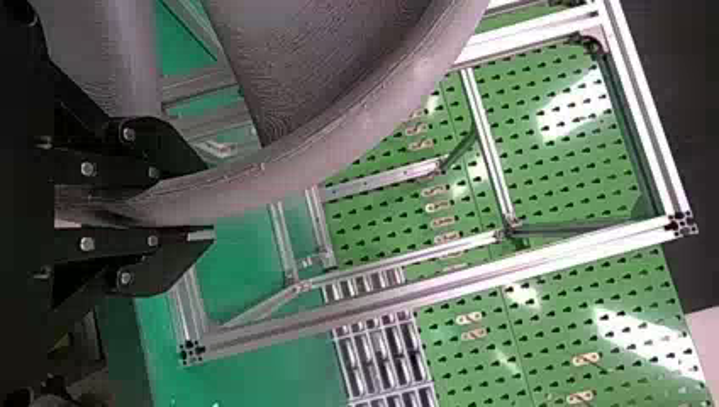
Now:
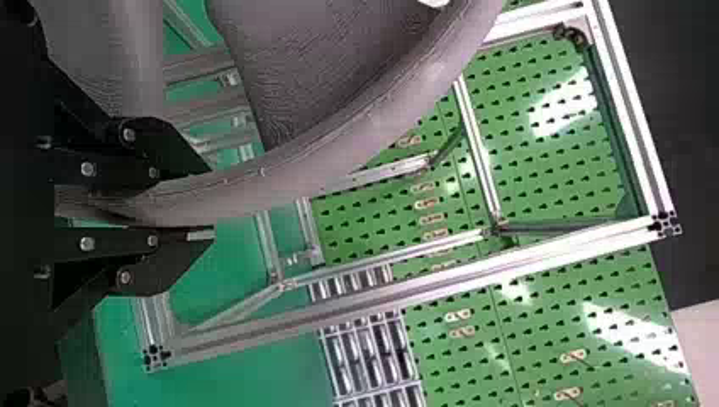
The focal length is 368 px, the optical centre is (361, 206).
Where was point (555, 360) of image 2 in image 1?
[567, 363]
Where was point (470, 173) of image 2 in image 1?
[481, 177]
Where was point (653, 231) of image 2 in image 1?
[669, 231]
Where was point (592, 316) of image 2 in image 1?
[604, 319]
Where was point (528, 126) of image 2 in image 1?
[538, 129]
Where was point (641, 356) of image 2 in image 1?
[655, 360]
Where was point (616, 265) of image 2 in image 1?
[628, 268]
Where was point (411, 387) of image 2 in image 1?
[423, 389]
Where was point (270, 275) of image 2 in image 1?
[286, 277]
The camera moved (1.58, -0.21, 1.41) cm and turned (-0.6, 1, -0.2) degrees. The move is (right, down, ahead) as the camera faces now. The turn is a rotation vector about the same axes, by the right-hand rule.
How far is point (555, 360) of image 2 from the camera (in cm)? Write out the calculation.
Same point in image 1: (567, 363)
Lens distortion: small
Corrected for the turn = (567, 363) rotated by (0.6, -1, 0.2) degrees = (557, 358)
Disparity in x = 557 - 555 = 2 px, too small to triangulate
Estimated depth ≈ 108.6 cm
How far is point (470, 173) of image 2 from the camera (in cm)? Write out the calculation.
Same point in image 1: (481, 177)
Lens distortion: small
Corrected for the turn = (481, 177) rotated by (0.6, -1, 0.2) degrees = (474, 174)
Disparity in x = 474 - 470 = 4 px, too small to triangulate
Estimated depth ≈ 113.0 cm
